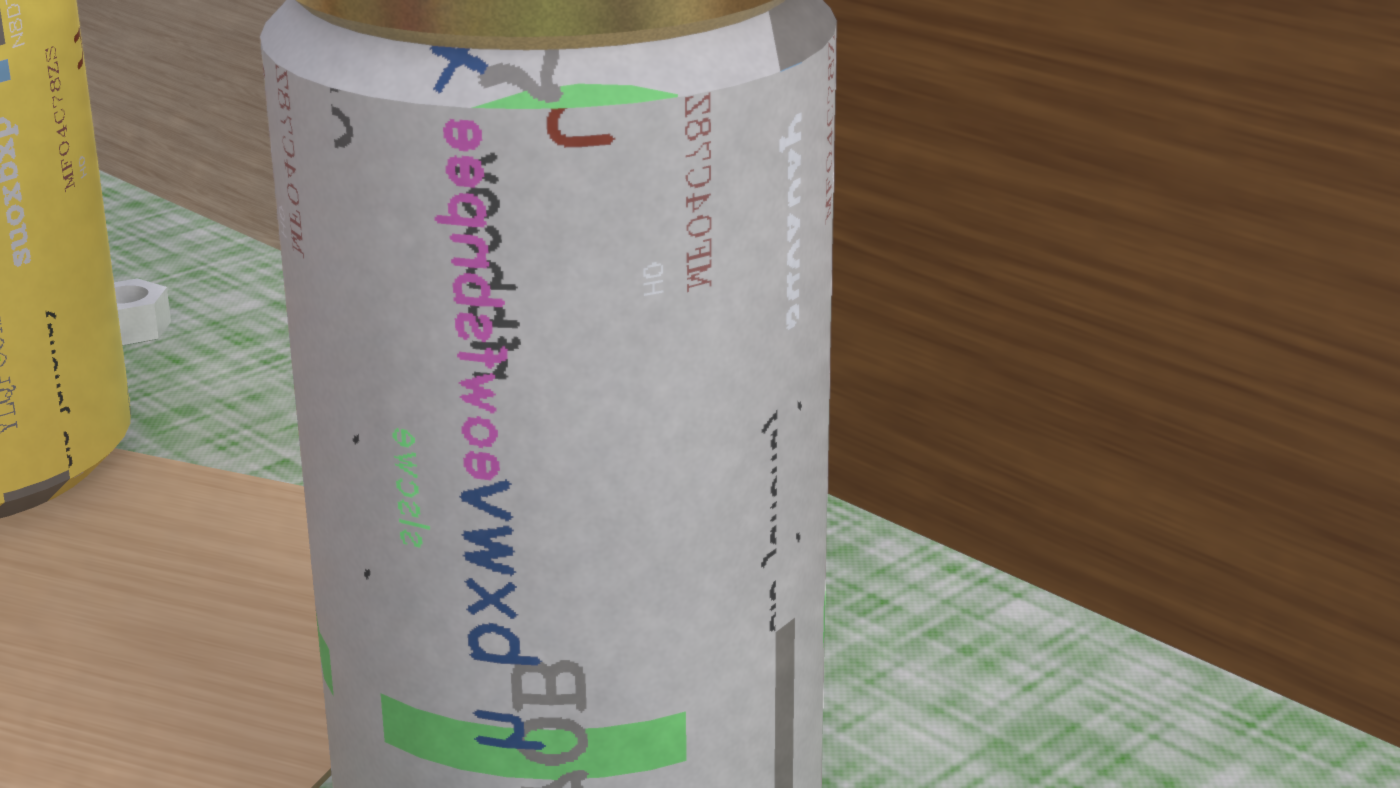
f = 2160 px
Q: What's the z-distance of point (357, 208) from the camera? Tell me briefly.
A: Somewhere near 23.9 cm.
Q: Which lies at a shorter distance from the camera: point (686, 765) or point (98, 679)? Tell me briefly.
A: Closer: point (686, 765)
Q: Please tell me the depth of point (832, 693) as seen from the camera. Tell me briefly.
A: Point (832, 693) sits about 33.8 cm away.
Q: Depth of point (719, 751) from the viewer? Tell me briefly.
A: Estimated at 26.9 cm.
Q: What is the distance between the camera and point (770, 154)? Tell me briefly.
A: 24.1 cm, roughly.
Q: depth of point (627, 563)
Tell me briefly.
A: Close to 25.2 cm.
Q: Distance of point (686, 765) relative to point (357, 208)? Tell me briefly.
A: About 8.1 cm, straight-line.
